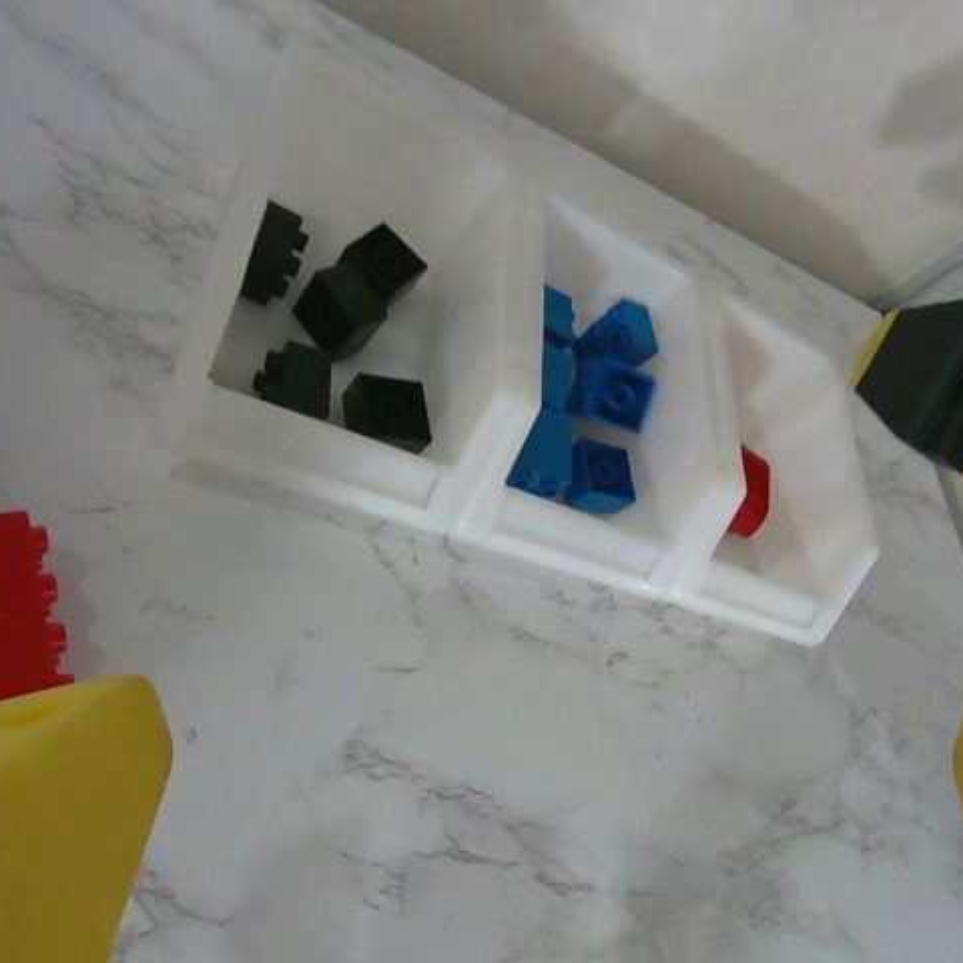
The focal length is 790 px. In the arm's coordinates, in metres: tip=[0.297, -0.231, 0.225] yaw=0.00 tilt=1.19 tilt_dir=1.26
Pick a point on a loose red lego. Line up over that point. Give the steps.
Loose red lego: pixel (5, 592)
Spot straight below the gripper: (145, 868)
Gap right in the picture ≈ -0.063 m
Gap up in the picture ≈ 0.065 m
Picture right, in the arm's axes = (cos(yaw), sin(yaw)) = (cos(0.00), sin(0.00)) = (1.000, 0.000)
Picture up, in the arm's axes = (-sin(yaw), cos(yaw)) = (0.000, 1.000)
Move = gap right · picture right + gap up · picture up = -0.063 · (1.000, 0.000) + 0.065 · (0.000, 1.000) = (-0.063, 0.065) m
Goal = tip + move = (0.297, -0.231) + (-0.063, 0.065) = (0.234, -0.166) m
Length of the move = √((-0.063)² + 0.065²) = 0.091 m
Lined up to begin with (within 0.02 m)? 0.091 ≥ 0.02, so no
